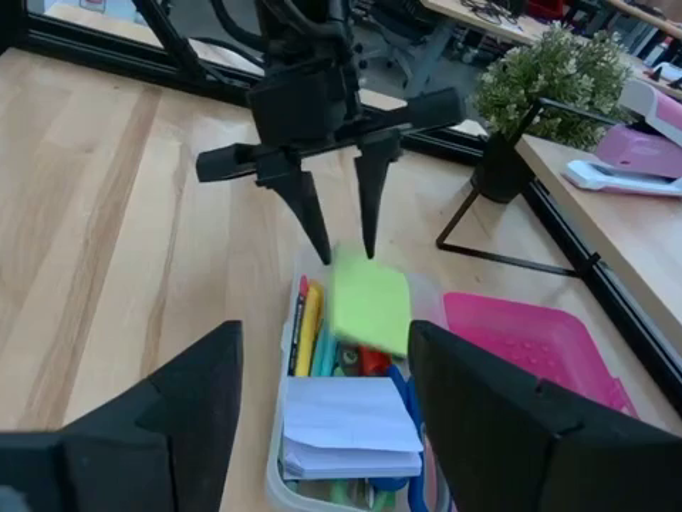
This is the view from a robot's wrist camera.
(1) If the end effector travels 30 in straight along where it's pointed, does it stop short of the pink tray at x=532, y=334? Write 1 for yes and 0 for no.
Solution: 0
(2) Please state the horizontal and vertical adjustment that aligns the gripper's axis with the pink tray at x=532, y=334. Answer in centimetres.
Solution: It's 22.5 cm to the right and 16.3 cm down in the gripper's frame.
